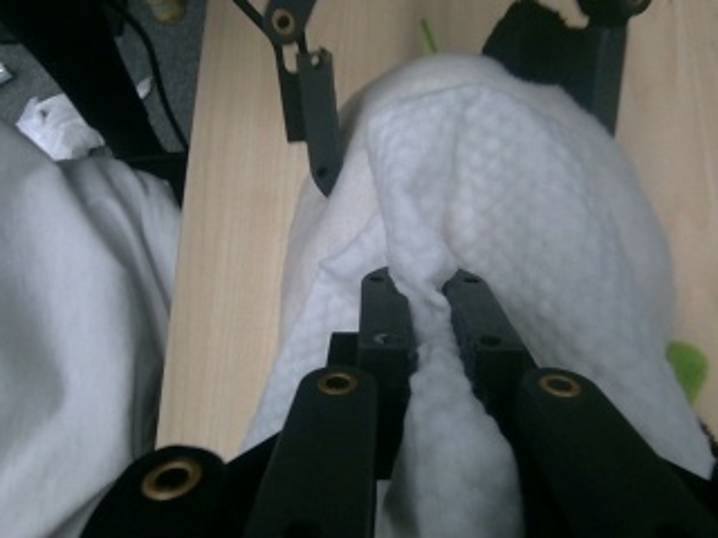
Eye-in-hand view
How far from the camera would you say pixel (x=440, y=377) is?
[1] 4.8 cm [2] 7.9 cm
2
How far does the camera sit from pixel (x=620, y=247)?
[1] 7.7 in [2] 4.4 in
2
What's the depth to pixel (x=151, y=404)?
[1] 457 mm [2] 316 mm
2
